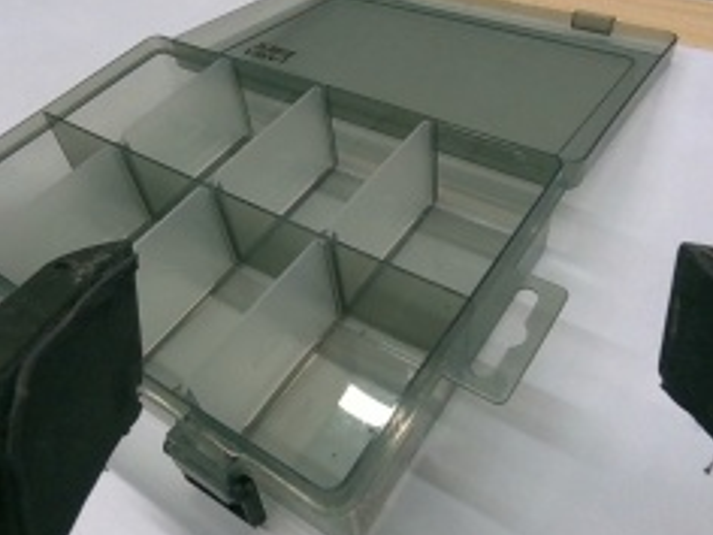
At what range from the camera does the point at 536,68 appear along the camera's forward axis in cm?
30.5

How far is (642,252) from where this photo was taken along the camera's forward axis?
234mm

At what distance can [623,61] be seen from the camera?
0.301 meters

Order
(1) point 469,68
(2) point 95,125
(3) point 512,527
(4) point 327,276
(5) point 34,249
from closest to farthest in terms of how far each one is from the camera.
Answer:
(3) point 512,527 → (4) point 327,276 → (5) point 34,249 → (2) point 95,125 → (1) point 469,68

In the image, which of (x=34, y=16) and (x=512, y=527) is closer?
(x=512, y=527)

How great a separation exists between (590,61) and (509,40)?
43 millimetres

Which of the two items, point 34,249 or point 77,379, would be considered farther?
point 34,249

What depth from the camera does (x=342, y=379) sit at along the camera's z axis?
0.211m

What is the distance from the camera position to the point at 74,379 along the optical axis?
0.072 meters

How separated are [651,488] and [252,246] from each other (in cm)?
14.4

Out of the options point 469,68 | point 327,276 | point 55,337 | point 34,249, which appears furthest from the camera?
point 469,68

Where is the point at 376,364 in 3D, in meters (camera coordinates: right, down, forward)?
(0.006, 0.031, 0.213)

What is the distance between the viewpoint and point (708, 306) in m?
0.085

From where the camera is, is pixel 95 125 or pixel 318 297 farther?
pixel 95 125

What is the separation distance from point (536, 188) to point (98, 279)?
0.560 ft

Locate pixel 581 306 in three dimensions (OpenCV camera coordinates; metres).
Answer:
(0.075, 0.013, 0.222)

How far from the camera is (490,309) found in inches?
7.06

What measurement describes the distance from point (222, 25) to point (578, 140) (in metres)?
0.186

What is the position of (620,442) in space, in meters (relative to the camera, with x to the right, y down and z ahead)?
(0.075, 0.050, 0.191)

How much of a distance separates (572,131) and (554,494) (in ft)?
0.491

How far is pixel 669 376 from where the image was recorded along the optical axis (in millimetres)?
96

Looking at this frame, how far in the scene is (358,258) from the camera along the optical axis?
19.3 centimetres

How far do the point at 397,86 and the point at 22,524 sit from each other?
0.269 m
